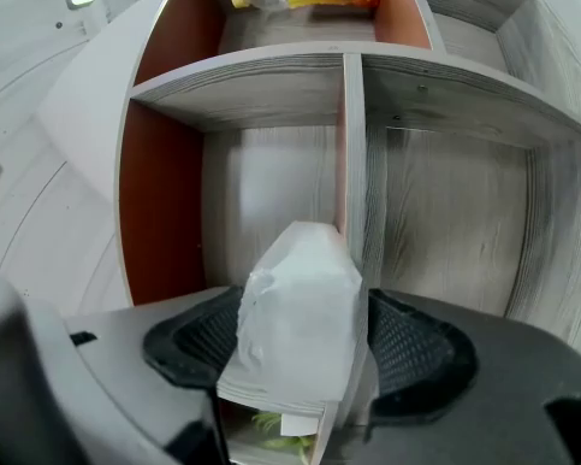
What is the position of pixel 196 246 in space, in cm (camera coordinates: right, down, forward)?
(-14.6, 2.4, 27.1)

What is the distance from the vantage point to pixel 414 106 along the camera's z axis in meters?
0.132

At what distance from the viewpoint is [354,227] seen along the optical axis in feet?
0.335

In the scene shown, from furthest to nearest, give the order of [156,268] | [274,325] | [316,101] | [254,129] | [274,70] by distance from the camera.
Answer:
[254,129] → [156,268] → [316,101] → [274,70] → [274,325]

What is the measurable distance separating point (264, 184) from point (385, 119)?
0.588 ft

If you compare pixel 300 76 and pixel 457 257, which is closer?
pixel 300 76

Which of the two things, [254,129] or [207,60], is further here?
[254,129]

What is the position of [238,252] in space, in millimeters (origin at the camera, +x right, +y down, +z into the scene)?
(-78, 31, 272)

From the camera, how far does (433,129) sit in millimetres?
175

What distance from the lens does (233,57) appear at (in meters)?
0.094

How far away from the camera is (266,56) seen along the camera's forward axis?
9.0 cm

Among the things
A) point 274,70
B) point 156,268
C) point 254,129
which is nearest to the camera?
point 274,70

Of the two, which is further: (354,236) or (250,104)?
(250,104)

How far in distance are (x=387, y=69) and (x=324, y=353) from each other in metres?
0.183

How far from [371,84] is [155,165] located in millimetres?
239

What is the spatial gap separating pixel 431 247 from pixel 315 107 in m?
0.237

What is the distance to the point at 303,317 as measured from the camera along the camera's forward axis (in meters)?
0.081

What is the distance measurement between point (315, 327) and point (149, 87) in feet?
0.740

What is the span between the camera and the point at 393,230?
8.69 inches

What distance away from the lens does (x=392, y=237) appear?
22.3cm

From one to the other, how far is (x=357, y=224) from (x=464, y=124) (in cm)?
21.5

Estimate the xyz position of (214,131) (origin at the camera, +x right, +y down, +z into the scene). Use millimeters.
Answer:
(-118, -149, 241)

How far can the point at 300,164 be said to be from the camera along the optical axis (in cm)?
22.9
